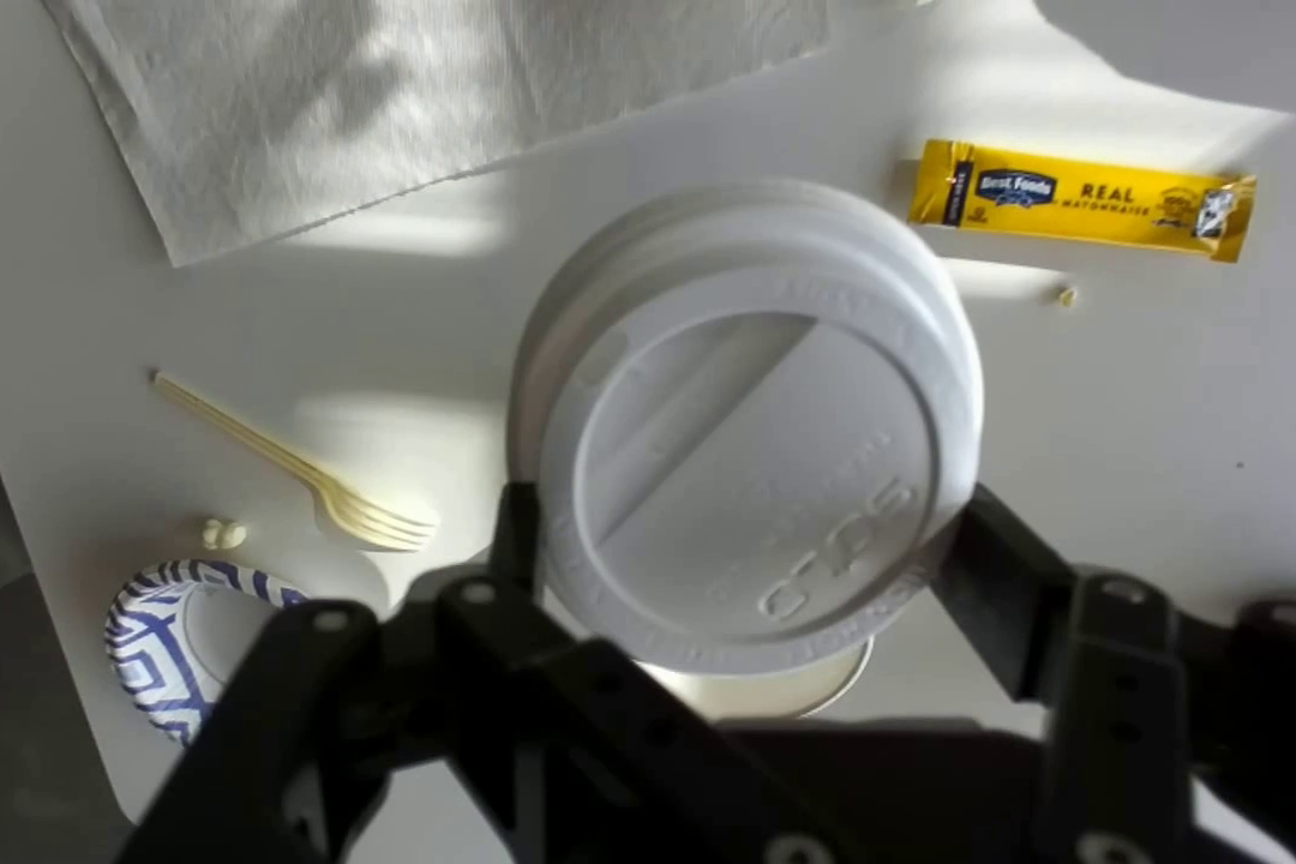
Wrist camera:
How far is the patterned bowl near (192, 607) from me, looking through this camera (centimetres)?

49.1

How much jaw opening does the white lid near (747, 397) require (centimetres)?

8.1

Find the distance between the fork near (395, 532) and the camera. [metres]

0.431

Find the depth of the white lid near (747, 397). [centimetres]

14.5

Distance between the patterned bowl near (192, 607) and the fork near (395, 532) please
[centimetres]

14.7

